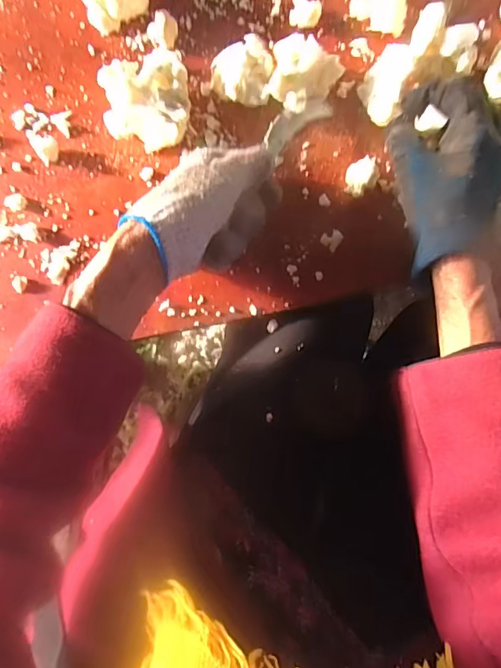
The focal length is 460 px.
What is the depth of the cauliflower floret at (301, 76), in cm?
39.2
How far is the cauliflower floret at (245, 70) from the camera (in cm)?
39.8
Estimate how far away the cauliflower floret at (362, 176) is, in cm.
39.0
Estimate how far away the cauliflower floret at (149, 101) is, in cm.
39.3
